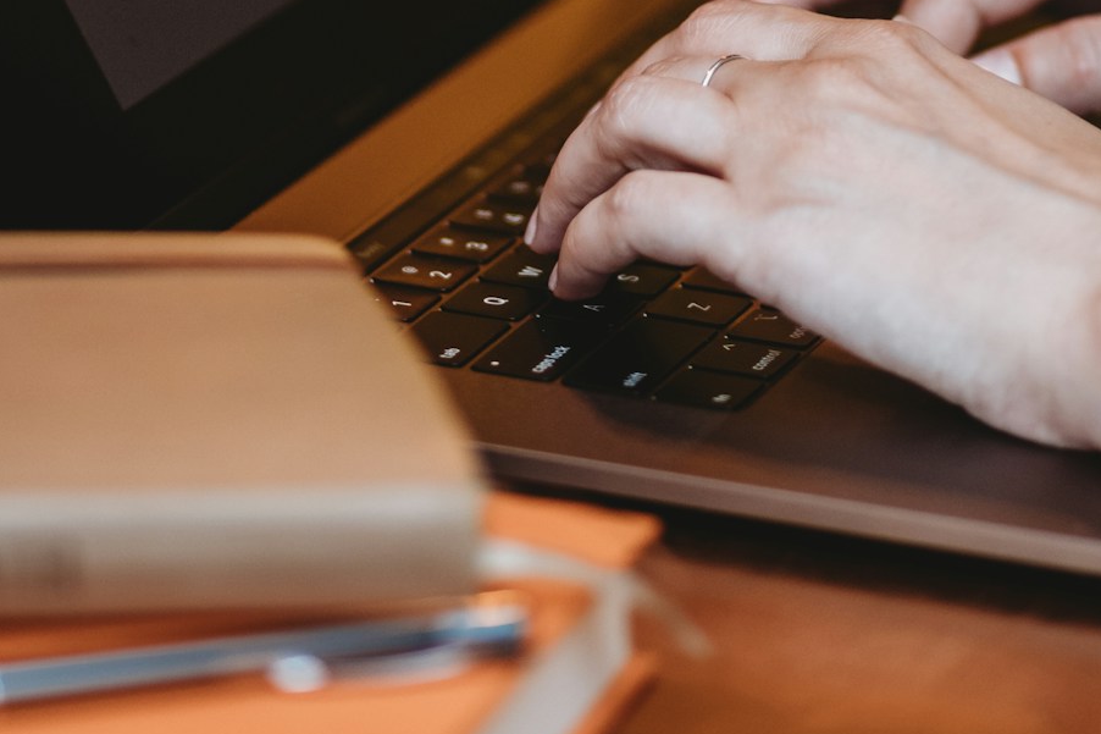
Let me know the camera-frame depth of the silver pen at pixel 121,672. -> Its depth is about 70.5 cm.
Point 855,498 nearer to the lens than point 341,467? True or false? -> False
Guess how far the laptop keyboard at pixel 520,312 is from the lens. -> 90.7 cm from the camera.
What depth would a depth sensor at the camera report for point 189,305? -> Roughly 74.6 cm from the viewpoint.
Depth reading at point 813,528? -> Close to 83.1 cm.
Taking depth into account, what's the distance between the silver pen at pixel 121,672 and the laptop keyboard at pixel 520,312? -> About 21.5 cm, straight-line.
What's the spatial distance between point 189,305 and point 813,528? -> roughly 14.5 cm
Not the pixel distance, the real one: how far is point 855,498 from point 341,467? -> Close to 14.7 cm.
